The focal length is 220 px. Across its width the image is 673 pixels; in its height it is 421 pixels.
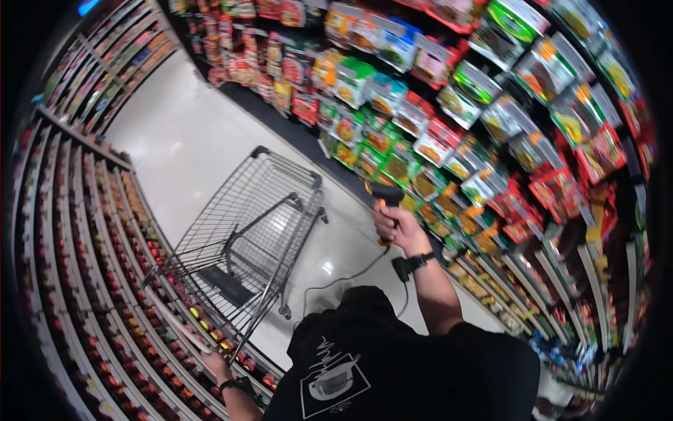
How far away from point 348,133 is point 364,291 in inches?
29.52

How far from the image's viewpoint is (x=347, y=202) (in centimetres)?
169.5

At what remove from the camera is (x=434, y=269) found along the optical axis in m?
0.47

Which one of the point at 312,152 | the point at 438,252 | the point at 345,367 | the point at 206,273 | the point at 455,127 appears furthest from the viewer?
the point at 312,152

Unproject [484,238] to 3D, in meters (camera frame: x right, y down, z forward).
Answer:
(0.738, 0.135, 0.882)

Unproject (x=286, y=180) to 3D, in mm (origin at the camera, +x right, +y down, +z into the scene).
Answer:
(-288, -183, 1231)

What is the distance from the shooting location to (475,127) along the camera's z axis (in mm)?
660

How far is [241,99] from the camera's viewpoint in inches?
67.17

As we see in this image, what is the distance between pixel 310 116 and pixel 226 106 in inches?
48.64

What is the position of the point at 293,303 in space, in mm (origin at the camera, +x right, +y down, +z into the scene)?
(-325, 692, 1506)

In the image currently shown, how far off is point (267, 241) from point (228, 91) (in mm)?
1696

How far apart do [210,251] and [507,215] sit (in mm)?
1445

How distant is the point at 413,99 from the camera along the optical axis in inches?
24.75

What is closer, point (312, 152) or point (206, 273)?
point (206, 273)

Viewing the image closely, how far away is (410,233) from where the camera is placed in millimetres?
508

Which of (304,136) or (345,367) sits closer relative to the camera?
(345,367)

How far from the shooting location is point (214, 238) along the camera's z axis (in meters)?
0.97

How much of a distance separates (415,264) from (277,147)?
1514mm

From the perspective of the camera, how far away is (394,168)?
1016mm

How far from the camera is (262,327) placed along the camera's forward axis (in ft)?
4.72

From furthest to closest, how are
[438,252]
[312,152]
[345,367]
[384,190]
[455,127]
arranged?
[312,152]
[438,252]
[455,127]
[384,190]
[345,367]

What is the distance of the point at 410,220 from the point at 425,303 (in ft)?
0.70
